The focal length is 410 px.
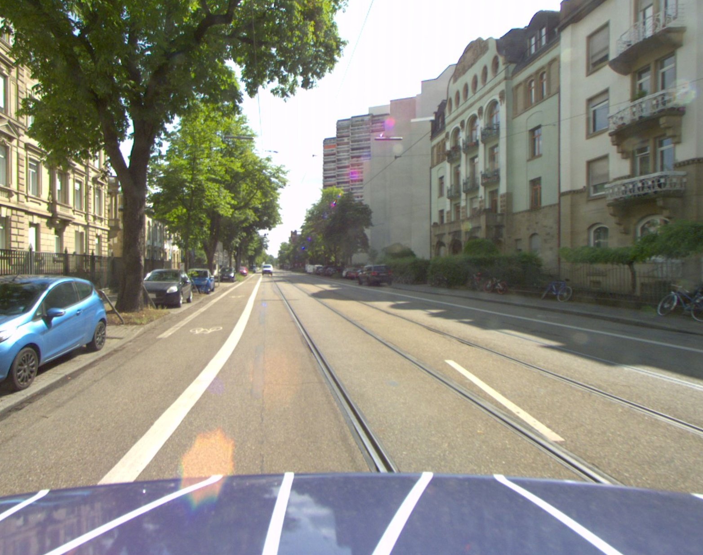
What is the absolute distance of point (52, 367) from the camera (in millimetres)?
5607

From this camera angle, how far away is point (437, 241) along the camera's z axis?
1582 inches

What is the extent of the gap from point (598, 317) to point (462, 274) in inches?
499

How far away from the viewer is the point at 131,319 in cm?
1041

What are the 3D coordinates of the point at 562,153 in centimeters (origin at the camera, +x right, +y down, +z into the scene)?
(1230, -749, 2670)

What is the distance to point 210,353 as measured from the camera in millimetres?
7677

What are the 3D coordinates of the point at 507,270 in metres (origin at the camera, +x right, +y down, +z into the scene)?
(8.39, -0.40, 24.53)

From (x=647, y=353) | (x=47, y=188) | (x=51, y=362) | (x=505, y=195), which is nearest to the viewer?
(x=51, y=362)

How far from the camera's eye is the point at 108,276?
19366mm

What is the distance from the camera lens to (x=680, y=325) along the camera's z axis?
12.5m

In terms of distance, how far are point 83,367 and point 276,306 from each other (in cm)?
988

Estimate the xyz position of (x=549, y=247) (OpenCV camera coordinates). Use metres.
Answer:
(12.20, -1.93, 28.30)

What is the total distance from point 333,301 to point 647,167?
661 inches

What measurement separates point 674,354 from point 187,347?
9.49 m

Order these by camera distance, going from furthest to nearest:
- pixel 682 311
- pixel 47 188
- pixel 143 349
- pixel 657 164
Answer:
1. pixel 47 188
2. pixel 657 164
3. pixel 682 311
4. pixel 143 349

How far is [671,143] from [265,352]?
22.0 meters

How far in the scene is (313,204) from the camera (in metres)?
75.1

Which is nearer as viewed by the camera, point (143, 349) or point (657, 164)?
point (143, 349)

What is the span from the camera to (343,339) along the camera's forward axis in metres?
9.22

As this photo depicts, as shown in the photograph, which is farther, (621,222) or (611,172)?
(611,172)

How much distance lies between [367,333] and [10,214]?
70.0 ft

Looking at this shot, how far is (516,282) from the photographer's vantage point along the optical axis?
86.1 ft

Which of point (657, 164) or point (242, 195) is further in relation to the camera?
point (242, 195)
